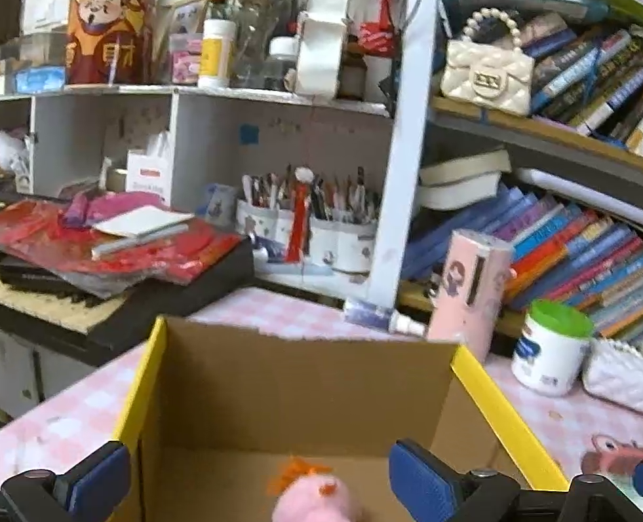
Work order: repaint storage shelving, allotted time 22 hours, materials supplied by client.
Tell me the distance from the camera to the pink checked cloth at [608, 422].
It's roughly 20.3 inches from the lens.
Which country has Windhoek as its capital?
Namibia
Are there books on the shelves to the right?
Yes, there are many books on the right-hand shelves.
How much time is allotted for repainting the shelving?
22 hours
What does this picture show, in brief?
It shows a robot gripper over an open cardboard box holding a pink toy, in a room with crowded shelves.
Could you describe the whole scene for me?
An open cardboard box with yellow edges sits in front of the camera, with a pink toy with orange hair inside and dark gripper fingers on either side. Behind it is a surface with a pink and white checked covering, holding a pink cylinder and a white tub. Cluttered shelves of books, pens, bottles and other items fill the background.
